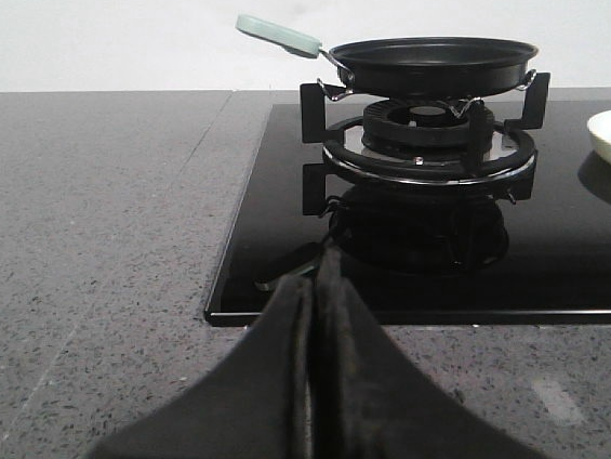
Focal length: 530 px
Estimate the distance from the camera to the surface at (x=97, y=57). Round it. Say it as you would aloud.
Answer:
seventy centimetres
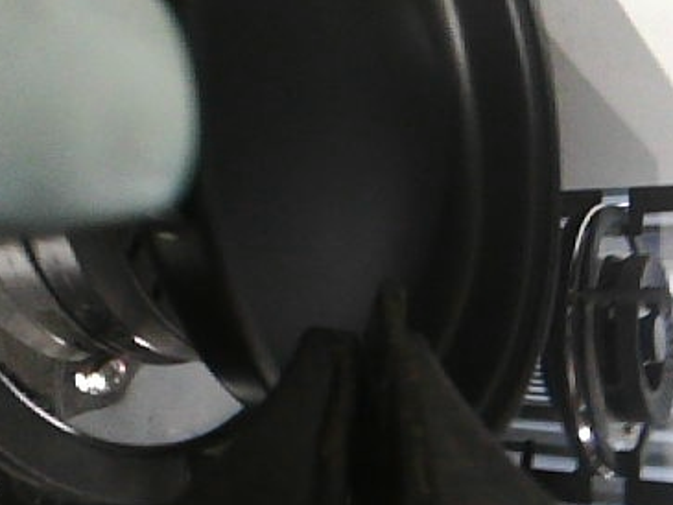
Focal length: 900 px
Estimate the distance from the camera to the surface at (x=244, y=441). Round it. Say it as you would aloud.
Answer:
nine centimetres
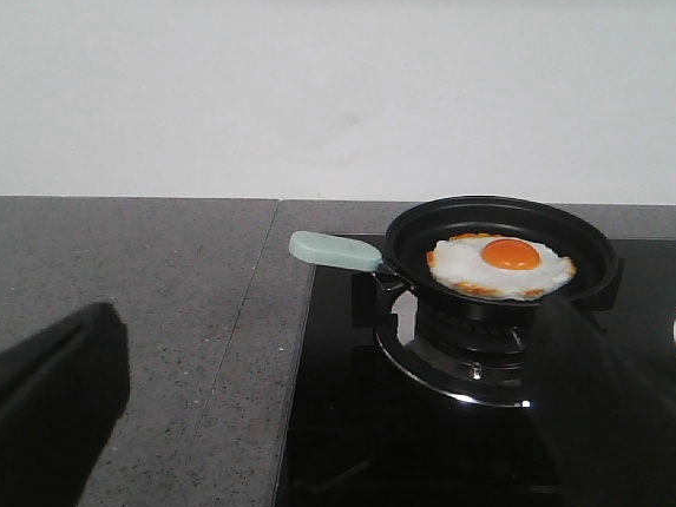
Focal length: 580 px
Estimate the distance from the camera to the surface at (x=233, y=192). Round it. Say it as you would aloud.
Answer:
seventy-three centimetres
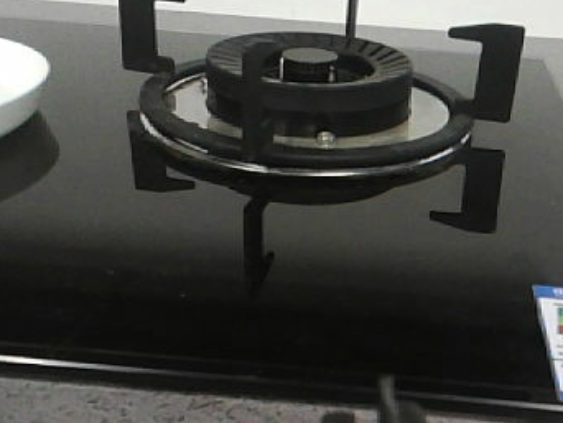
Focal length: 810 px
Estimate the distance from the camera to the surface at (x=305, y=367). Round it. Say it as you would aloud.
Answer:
twenty-four centimetres
